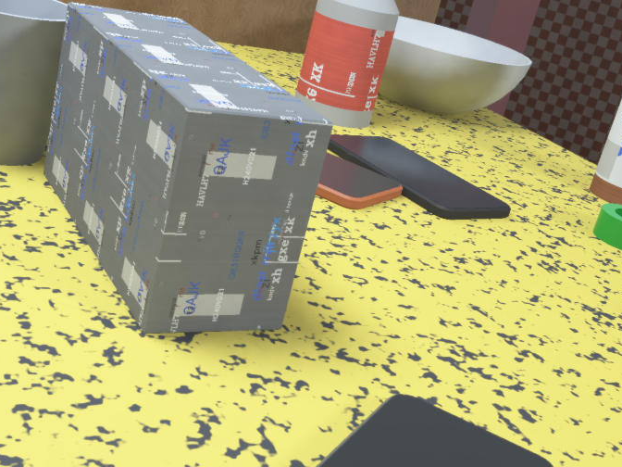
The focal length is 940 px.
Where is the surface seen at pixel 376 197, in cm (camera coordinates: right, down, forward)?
(4.2, -2.3, 60.4)

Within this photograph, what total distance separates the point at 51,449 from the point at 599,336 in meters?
0.305

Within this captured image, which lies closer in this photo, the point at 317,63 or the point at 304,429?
the point at 304,429

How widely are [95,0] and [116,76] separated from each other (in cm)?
53.7

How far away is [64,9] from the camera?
53.5 centimetres

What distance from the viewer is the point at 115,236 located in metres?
0.413

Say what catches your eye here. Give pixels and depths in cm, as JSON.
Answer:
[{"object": "cup", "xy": [1, 77], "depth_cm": 49.1}, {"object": "bowl", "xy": [447, 72], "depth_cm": 85.6}, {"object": "box", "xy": [182, 170], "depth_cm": 35.7}]

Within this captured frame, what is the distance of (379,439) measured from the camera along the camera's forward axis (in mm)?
335

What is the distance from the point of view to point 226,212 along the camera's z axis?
37.4cm

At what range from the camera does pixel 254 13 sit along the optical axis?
99.9 cm

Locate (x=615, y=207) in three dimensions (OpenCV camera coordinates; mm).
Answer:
(218, -19, 674)

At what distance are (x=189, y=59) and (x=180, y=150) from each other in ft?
0.279

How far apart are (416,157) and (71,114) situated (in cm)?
31.3

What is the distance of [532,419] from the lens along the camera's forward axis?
394 millimetres

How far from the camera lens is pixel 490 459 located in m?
0.341

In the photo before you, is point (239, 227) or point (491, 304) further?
point (491, 304)

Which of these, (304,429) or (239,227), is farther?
(239,227)

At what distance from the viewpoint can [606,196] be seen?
29.92 inches
